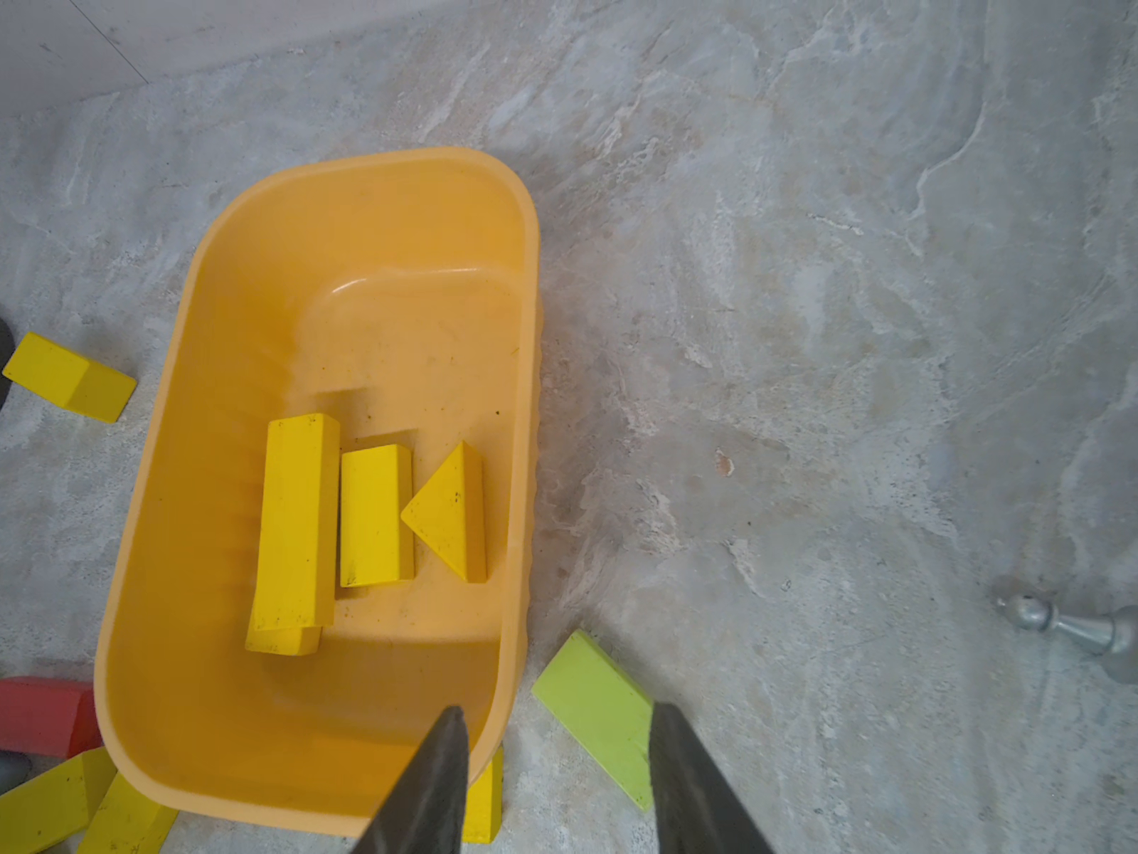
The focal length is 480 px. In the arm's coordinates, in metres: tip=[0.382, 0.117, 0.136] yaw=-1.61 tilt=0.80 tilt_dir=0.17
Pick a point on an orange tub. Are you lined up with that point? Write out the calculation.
Orange tub: pixel (363, 307)
Going straight down, the gripper lands at: (615, 670)
Offset right in the image ≈ -0.139 m
Offset up in the image ≈ 0.173 m
Image right, in the arm's axes = (cos(yaw), sin(yaw)) = (cos(-1.61), sin(-1.61)) = (-0.039, -0.999)
Image up, in the arm's axes = (-sin(yaw), cos(yaw)) = (0.999, -0.039)
Move = offset right × image right + offset up × image up = -0.139 × (-0.039, -0.999) + 0.173 × (0.999, -0.039) = (0.178, 0.132) m
Goal = tip + move = (0.382, 0.117) + (0.178, 0.132) = (0.560, 0.249) m
Distance to move = √(0.178² + 0.132²) = 0.222 m
Lined up (within 0.02 m)? 0.222 ≥ 0.02, so no
